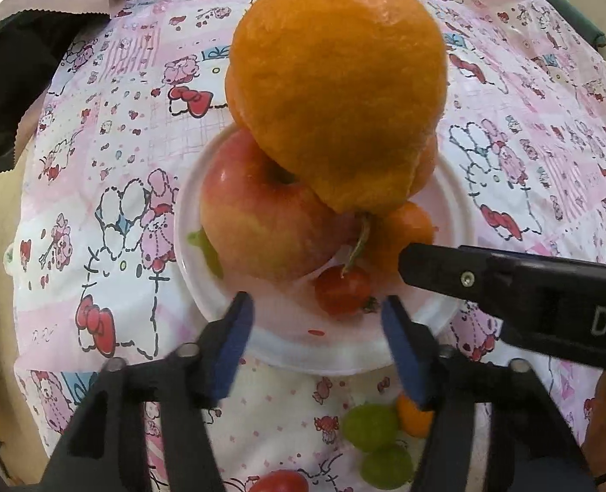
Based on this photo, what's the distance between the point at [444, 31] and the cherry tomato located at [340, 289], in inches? The direct distance between the point at [444, 31] and the cherry tomato located at [340, 289] works out to 16.8 inches.
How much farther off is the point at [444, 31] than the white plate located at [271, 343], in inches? Compared with the white plate located at [271, 343], the point at [444, 31] is farther from the lens by 5.3 inches.
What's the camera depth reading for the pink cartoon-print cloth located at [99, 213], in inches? In this image, the depth of the pink cartoon-print cloth located at [99, 213] is roughly 6.6 inches.
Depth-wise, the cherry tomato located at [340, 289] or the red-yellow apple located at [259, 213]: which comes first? Between the cherry tomato located at [340, 289] and the red-yellow apple located at [259, 213], the one that comes first in depth is the red-yellow apple.
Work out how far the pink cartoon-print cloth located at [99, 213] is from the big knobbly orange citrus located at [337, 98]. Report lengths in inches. The direct distance between the pink cartoon-print cloth located at [99, 213] and the big knobbly orange citrus located at [337, 98] works out to 8.1 inches.
